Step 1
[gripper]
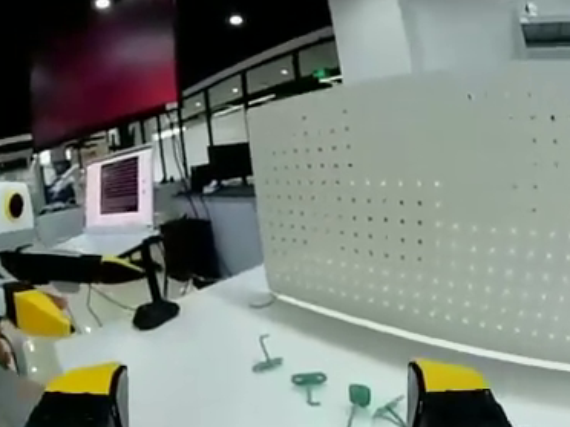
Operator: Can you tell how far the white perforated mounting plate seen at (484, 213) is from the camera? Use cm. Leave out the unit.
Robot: 33.3
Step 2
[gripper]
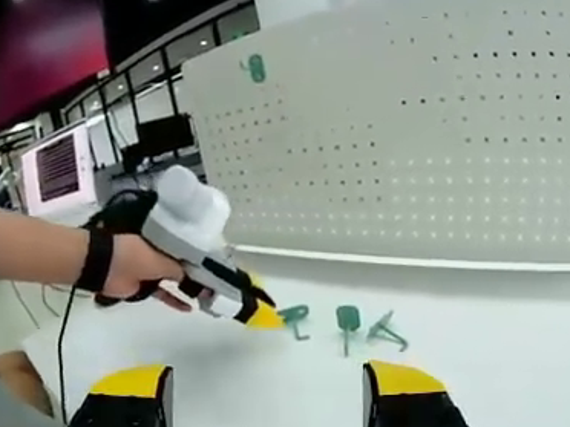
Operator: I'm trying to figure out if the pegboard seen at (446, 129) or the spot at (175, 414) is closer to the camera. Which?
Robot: spot at (175, 414)
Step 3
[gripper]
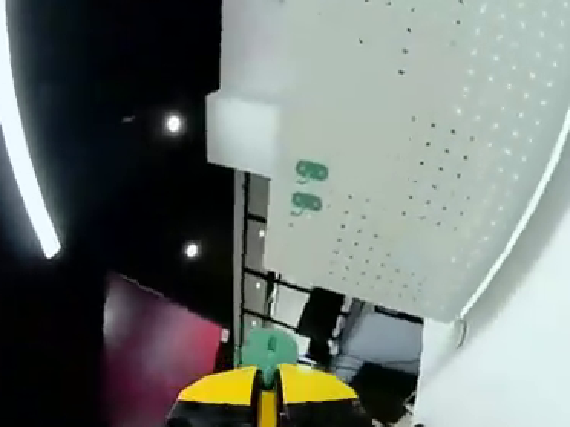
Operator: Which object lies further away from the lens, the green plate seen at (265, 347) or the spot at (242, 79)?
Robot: spot at (242, 79)
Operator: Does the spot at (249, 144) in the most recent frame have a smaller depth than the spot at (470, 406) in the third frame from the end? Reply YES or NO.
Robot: NO.
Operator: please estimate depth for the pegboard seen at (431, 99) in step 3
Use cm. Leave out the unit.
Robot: 33.0
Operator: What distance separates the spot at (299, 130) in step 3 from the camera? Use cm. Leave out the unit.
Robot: 41.0
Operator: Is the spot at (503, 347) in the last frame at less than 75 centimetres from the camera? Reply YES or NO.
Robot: YES.
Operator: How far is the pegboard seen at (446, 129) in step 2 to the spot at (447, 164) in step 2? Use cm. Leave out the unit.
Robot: 4.5
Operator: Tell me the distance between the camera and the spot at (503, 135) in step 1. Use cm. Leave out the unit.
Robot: 29.7
